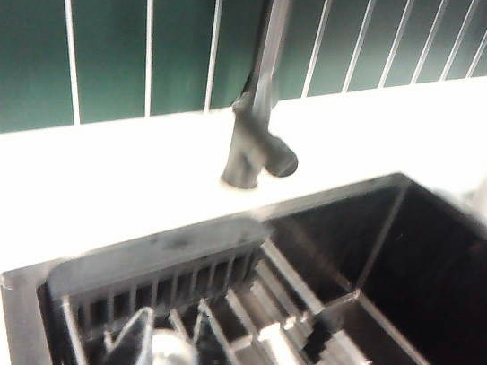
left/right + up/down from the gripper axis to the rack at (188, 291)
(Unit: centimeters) 1.8 to the left; 22.2 down
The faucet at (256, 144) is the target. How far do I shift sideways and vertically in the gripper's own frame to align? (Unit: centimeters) 4.8 to the right; 9.9 down
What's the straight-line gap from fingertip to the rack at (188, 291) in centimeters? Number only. 31.4
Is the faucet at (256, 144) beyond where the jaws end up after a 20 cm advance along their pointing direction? Yes
